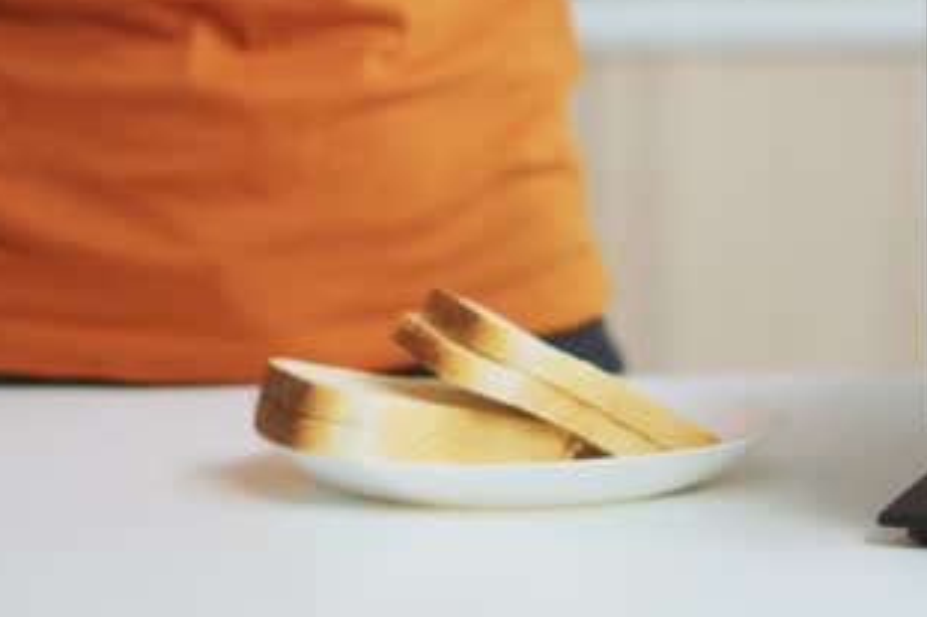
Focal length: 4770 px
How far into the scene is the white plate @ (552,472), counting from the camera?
196 cm
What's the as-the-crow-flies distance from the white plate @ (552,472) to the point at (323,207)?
40 cm
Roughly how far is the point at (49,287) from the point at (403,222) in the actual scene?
18 cm
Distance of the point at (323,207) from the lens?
233 cm
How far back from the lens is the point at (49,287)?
233 cm
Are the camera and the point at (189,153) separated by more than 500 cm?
nope
